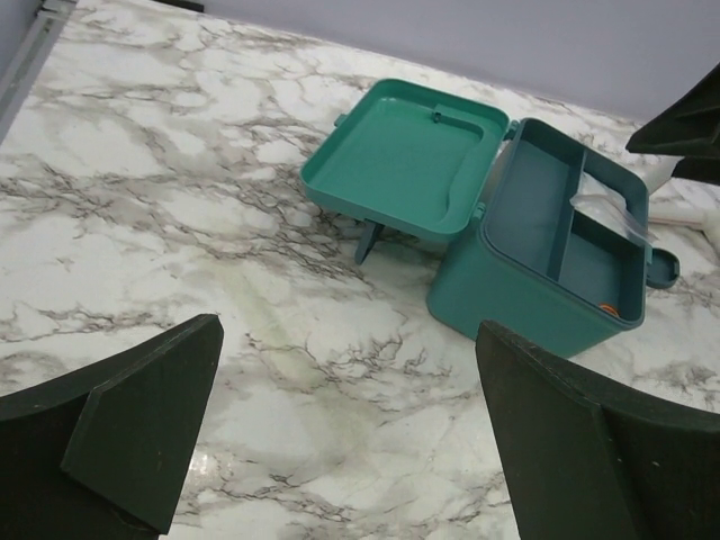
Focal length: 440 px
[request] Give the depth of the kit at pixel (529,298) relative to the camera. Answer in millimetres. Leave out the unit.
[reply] 372
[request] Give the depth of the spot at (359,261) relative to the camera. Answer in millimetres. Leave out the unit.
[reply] 439
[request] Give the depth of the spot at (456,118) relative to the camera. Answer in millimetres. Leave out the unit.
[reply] 493
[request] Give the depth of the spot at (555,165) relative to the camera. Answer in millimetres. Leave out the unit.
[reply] 487
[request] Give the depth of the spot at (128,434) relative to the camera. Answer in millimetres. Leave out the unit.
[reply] 92
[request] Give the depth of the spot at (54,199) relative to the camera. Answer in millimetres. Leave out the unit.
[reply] 406
